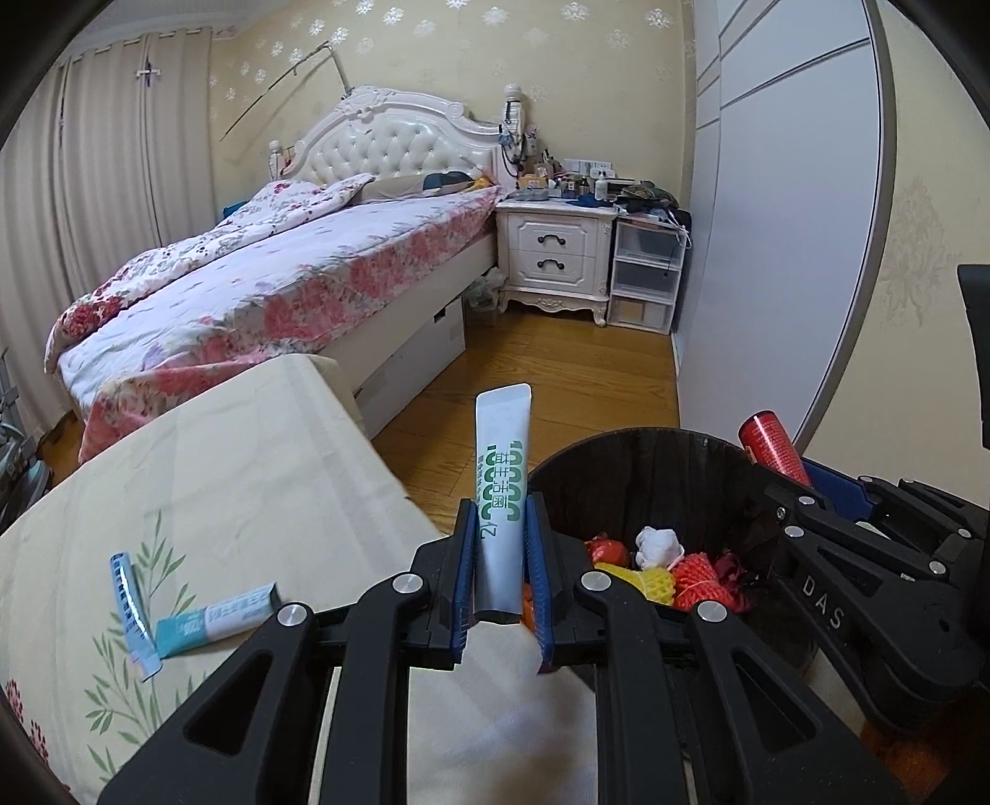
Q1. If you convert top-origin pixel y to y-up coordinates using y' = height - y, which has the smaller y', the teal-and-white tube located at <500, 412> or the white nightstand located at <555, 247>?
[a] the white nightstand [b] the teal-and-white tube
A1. [b]

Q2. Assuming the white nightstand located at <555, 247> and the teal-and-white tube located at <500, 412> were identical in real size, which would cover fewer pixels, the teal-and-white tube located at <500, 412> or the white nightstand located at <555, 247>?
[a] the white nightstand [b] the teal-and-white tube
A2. [a]

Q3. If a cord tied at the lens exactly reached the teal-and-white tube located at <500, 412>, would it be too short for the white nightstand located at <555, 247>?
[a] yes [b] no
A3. [a]

